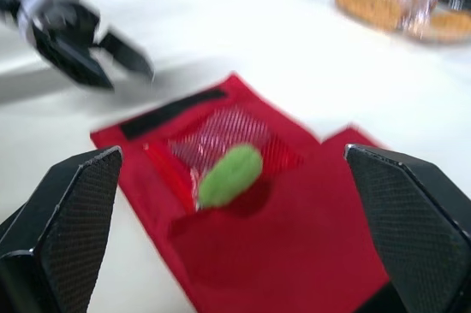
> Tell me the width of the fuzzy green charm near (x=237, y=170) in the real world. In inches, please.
1.0
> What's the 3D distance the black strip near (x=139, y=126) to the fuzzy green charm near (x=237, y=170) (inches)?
5.9
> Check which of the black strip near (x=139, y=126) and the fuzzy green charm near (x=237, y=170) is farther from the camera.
black strip
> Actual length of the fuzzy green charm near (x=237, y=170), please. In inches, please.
2.2
